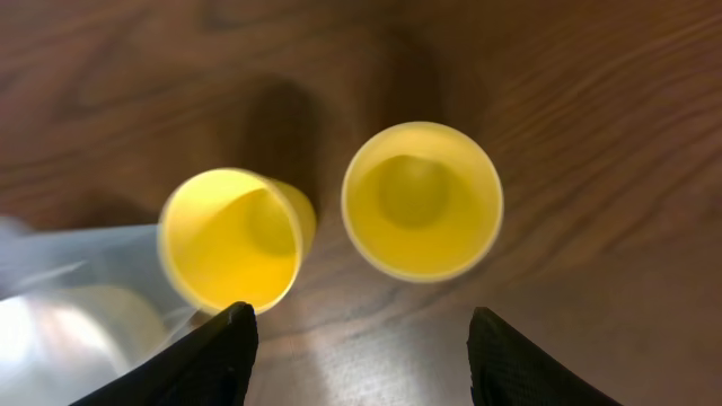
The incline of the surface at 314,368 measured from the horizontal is 0 deg.
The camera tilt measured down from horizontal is 83 deg.
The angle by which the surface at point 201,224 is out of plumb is 3 deg.
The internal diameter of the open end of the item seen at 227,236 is 6.8 centimetres.
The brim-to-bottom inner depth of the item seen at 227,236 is 8.3 centimetres.
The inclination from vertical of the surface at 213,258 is 6 deg.
